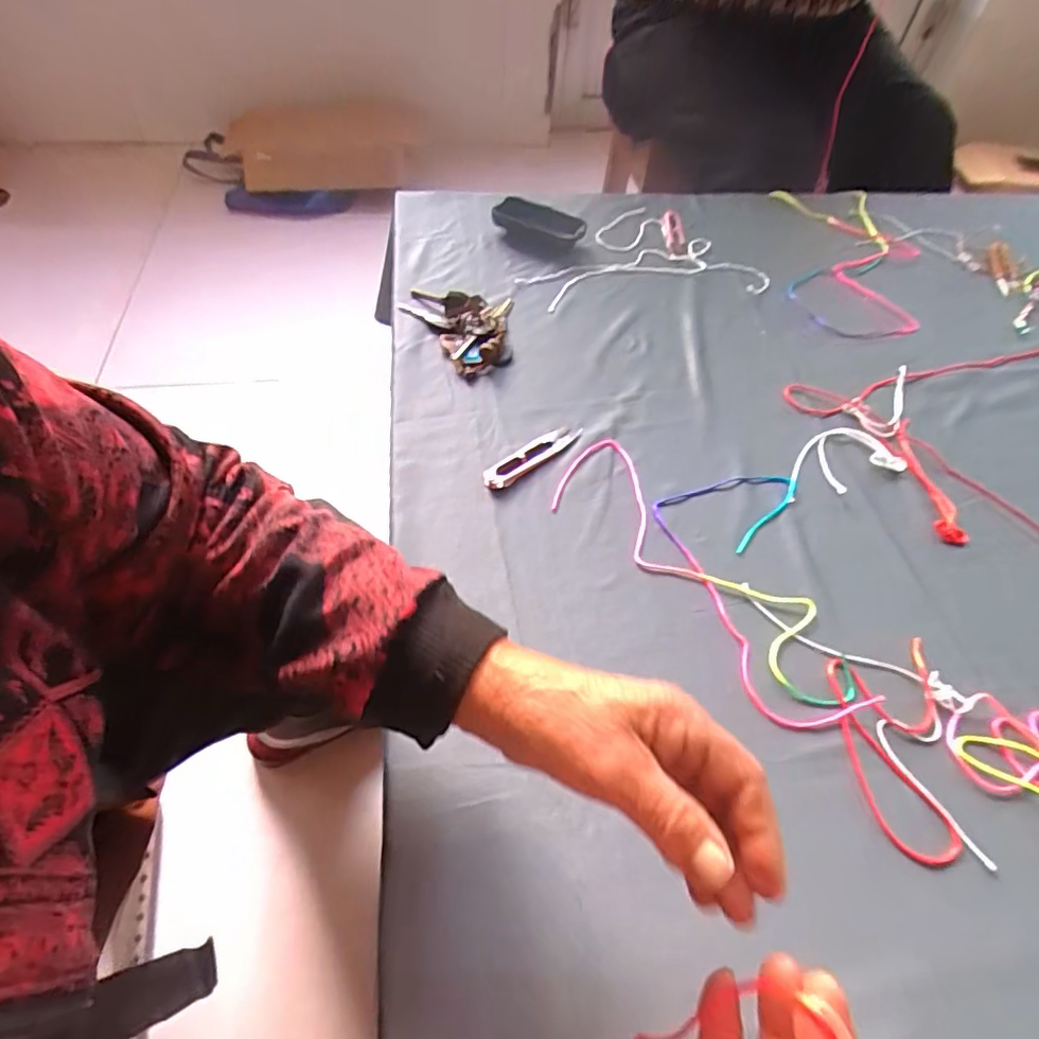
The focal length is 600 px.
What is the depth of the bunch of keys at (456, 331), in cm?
59.9
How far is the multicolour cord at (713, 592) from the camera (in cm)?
47.0
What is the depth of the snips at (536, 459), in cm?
51.5
